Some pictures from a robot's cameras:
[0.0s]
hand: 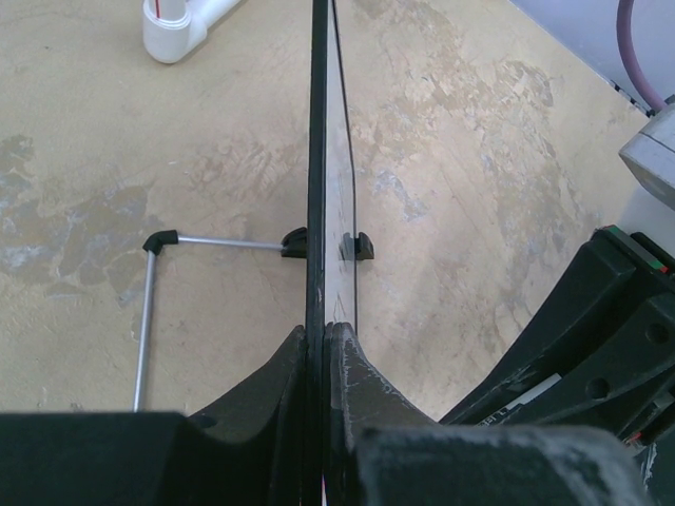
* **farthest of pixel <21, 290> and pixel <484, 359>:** pixel <484, 359>
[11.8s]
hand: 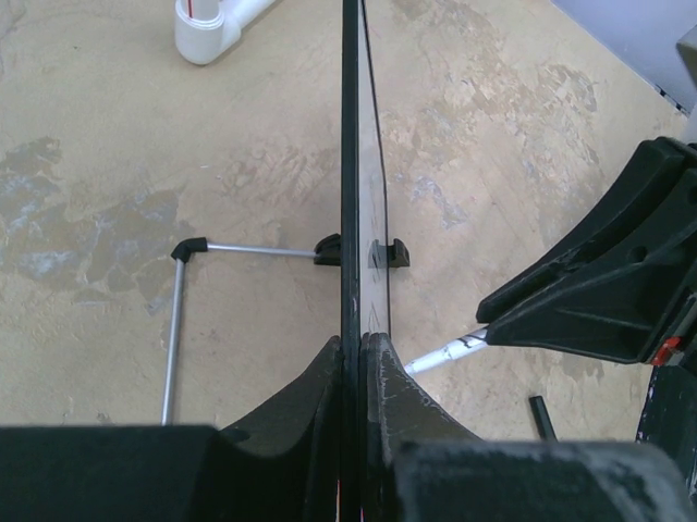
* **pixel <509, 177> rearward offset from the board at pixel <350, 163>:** 11.7 inches
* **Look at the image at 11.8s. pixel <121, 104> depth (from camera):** 14.1 inches
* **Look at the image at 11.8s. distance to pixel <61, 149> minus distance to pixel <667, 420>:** -2.7 inches
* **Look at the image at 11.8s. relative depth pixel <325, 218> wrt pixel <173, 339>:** 2.3 inches
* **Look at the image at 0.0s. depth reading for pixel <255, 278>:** 13.6 inches
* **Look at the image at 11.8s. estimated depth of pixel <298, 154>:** 15.2 inches
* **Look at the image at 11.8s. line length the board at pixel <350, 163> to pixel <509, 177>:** 13.3 inches
